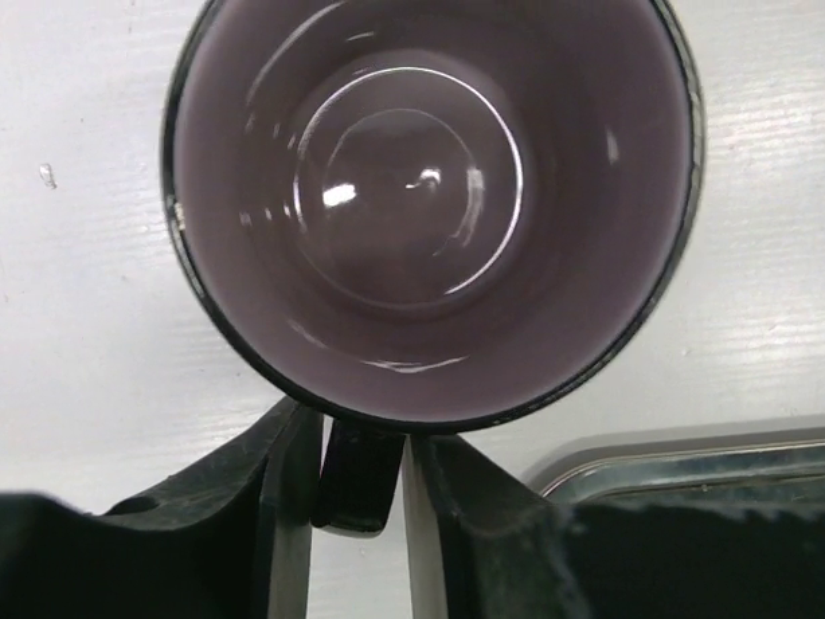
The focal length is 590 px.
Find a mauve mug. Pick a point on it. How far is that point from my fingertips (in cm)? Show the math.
Where the fingertips would meet: pixel (362, 393), depth ≈ 14.9 cm
Mauve mug: pixel (434, 151), depth ≈ 15.0 cm
Forward = object depth - fingertip depth = 15.0 - 14.9 = 0.1 cm
Right of the fingertips ≈ 1.8 cm
Down from the fingertips ≈ -6.2 cm
Distance = √(forward² + right² + down²) = √(0.1² + 1.8² + (-6.2)²) = 6.5 cm
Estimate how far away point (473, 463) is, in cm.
9.3
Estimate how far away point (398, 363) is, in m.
0.124
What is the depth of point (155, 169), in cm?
17.6
